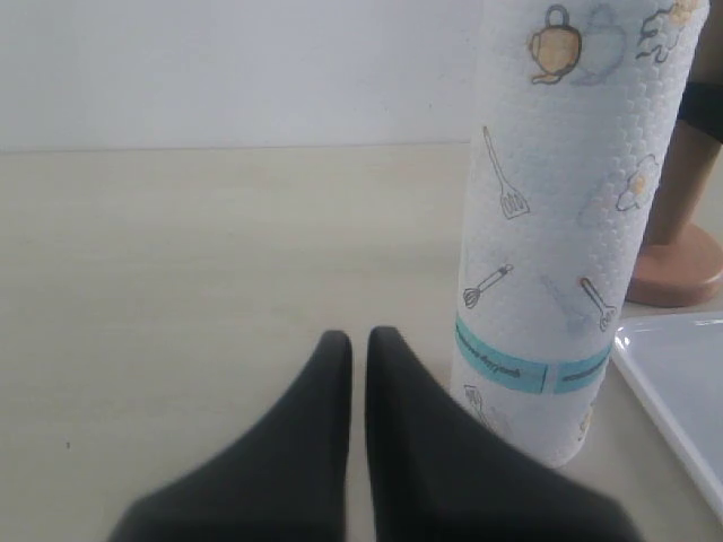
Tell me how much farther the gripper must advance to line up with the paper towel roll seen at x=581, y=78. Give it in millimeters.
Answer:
approximately 99mm
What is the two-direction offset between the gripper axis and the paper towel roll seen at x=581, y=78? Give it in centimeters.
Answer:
right: 7.4cm / up: 5.8cm
